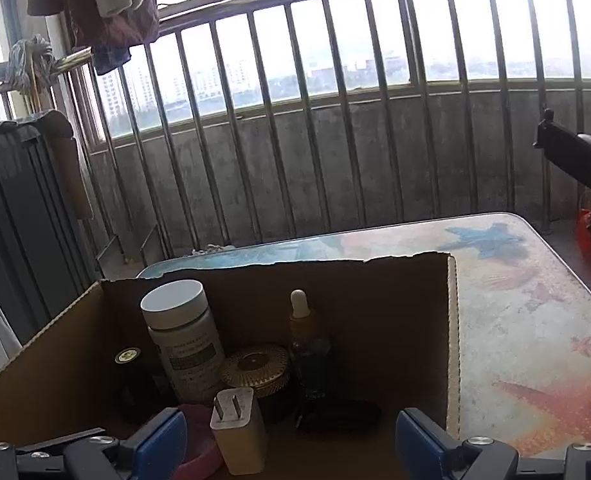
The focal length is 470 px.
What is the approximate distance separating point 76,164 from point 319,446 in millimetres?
1422

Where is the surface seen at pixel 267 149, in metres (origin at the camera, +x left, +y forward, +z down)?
(0.117, 1.960, -0.379)

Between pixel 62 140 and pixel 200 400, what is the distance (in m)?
1.299

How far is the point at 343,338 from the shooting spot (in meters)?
0.359

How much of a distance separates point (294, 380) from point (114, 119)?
1995mm

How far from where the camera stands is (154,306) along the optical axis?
368mm

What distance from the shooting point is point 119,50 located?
139.3 centimetres

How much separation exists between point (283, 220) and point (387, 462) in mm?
1789

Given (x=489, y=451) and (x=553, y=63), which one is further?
(x=553, y=63)

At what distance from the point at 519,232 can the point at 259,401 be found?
49.2 cm

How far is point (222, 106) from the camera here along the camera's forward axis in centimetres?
192.9

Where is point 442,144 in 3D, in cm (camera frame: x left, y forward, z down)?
(-58.4, 182.7, -39.5)

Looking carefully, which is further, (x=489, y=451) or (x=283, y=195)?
(x=283, y=195)

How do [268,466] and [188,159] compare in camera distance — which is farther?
[188,159]

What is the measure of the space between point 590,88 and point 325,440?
1832 mm

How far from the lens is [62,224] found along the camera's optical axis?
1.464 m

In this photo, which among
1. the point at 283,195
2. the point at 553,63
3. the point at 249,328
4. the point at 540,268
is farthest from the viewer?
the point at 283,195

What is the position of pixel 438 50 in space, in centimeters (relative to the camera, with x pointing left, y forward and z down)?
(-54.7, 168.2, -74.6)

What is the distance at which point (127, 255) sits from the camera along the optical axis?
2251mm

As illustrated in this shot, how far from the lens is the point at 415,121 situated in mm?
1814

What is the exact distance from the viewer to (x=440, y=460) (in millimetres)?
86

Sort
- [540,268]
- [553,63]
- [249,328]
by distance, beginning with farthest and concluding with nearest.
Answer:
[553,63], [540,268], [249,328]

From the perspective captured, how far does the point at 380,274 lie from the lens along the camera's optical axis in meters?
0.337
